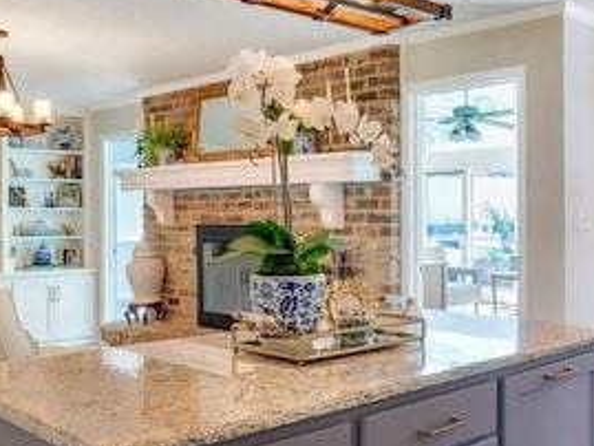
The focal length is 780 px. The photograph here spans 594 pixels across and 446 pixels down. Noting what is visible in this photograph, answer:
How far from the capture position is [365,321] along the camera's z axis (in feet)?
7.52

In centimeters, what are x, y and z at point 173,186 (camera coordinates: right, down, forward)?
(-98, -29, 647)

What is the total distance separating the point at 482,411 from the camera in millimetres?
2043

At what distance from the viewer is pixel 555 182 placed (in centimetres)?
405

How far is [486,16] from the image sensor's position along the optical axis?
425 centimetres

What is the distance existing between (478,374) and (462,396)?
80mm

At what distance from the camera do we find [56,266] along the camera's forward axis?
8.13 meters

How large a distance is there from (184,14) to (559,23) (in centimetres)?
208

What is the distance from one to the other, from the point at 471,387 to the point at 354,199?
3104 millimetres

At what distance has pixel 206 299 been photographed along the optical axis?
6.45m

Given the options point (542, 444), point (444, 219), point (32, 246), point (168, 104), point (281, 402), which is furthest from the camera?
point (32, 246)

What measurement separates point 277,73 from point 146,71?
443 centimetres

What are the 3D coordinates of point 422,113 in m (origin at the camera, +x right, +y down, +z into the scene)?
(0.79, -0.67, 4.76)

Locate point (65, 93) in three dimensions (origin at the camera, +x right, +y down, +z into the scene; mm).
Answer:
(-2101, -1184, 7453)

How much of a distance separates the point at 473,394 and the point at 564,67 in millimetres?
2562

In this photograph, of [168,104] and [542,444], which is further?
[168,104]

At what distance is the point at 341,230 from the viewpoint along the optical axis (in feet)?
17.0

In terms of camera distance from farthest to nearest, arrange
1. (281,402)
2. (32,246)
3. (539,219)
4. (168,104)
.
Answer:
(32,246) > (168,104) > (539,219) > (281,402)

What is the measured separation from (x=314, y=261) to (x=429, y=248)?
291 cm

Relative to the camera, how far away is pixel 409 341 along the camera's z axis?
2.34 meters

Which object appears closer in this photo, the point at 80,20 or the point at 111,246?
the point at 80,20

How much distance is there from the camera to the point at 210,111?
20.8 ft

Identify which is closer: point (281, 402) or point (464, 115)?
point (281, 402)
